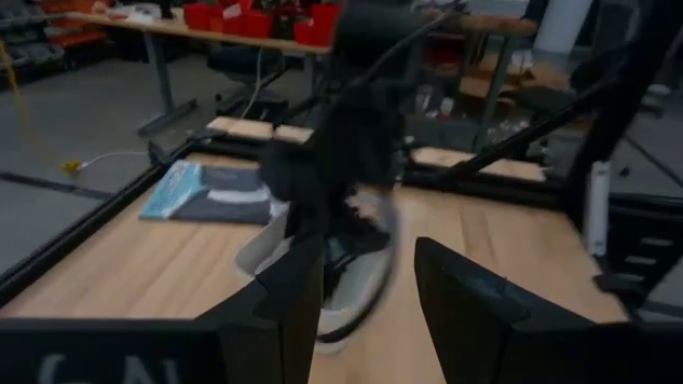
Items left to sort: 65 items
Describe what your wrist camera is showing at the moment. Two black gripper fingers reach in from the bottom edge over a table with a black frame around it. Ahead of them, a blurry dark robot arm or similar mechanism is over a pale container, with a blue and grey packet lying to the left. Behind is a dim workshop with another table holding red bins, plus some clutter on and near the floor.
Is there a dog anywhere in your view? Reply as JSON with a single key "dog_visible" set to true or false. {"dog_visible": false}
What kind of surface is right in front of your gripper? It is a light wooden tabletop.
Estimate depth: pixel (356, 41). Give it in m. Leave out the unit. 0.30
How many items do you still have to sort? I still have 65 items left to sort.
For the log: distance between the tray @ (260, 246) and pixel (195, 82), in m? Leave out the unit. 3.92
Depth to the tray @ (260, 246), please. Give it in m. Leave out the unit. 0.40
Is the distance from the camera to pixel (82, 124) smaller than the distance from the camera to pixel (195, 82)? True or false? true
